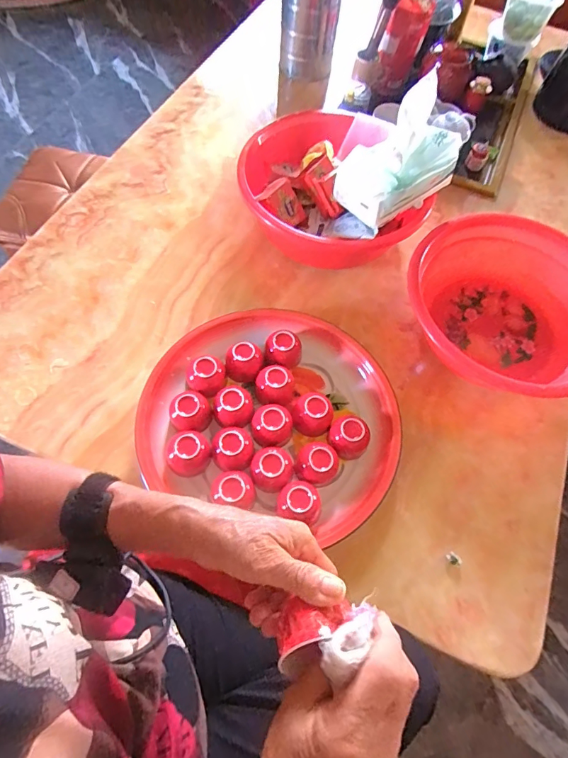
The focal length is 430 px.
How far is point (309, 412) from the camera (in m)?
0.547
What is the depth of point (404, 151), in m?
0.548
